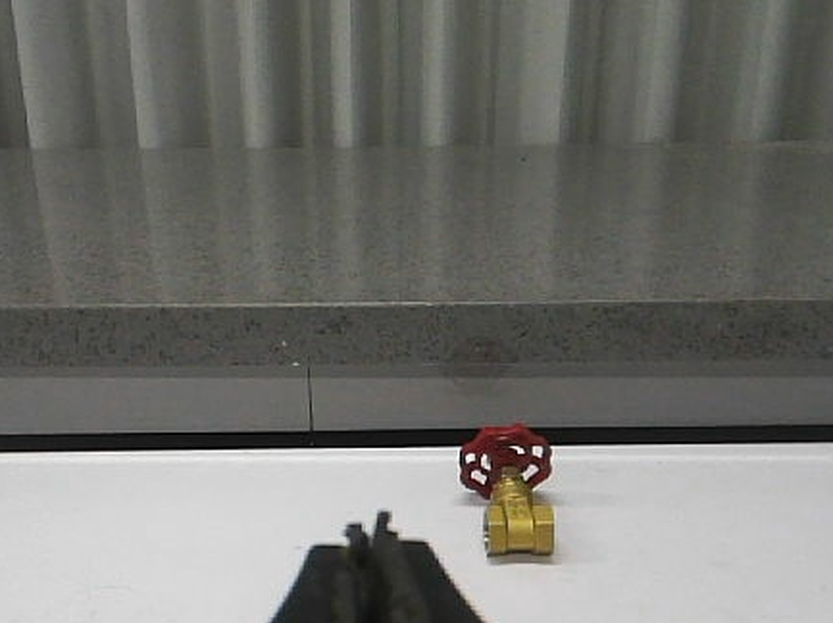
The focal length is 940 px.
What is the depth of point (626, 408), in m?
0.590
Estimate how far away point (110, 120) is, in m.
1.141
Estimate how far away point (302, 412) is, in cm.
59.7
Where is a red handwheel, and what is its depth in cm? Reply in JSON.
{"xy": [501, 448], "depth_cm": 51.5}
